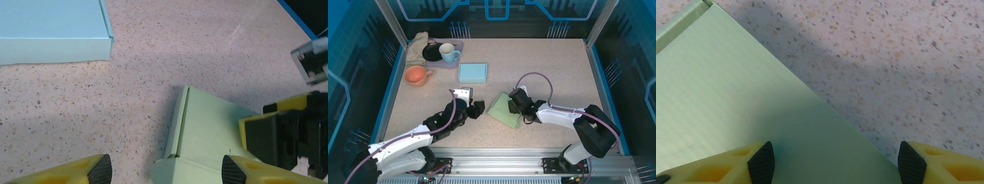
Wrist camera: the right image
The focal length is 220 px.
Is the green paper box at x=728, y=104 positioned less than 3.3 inches from the arm's fingertips? Write 1 for yes and 0 for no.
1
